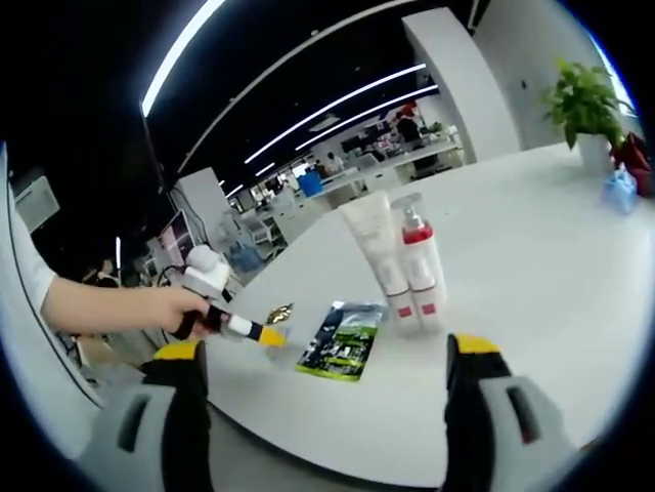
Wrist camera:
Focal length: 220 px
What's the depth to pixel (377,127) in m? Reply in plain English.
Estimated at 4.26 meters.
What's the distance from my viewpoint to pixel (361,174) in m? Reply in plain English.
Estimated at 2.77 meters.
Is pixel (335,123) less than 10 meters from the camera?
yes
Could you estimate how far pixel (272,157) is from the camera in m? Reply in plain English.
Looks like 5.23 meters.
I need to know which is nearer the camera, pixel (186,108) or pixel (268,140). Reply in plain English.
Looks like pixel (186,108).
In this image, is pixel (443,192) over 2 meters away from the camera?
no
